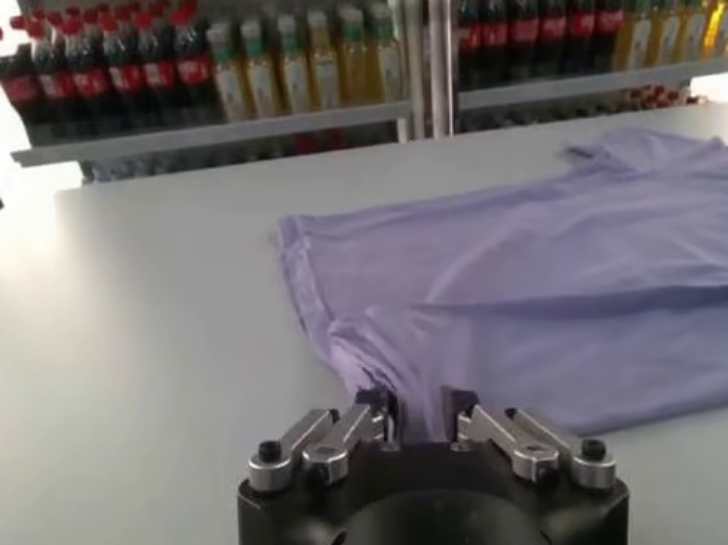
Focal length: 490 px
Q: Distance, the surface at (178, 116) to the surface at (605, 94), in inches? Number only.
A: 47
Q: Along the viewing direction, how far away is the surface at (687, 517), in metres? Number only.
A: 0.21
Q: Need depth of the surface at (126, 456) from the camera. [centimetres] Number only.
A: 27
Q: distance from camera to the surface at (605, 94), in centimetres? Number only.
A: 143
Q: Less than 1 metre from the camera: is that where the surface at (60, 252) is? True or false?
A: True.
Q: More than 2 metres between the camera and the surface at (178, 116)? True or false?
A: False.
